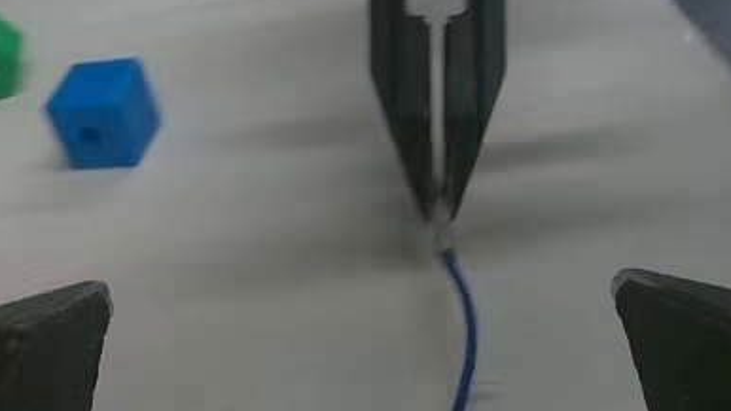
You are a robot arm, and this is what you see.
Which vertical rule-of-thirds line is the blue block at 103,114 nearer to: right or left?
Left.
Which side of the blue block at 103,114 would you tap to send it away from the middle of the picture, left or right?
Right.
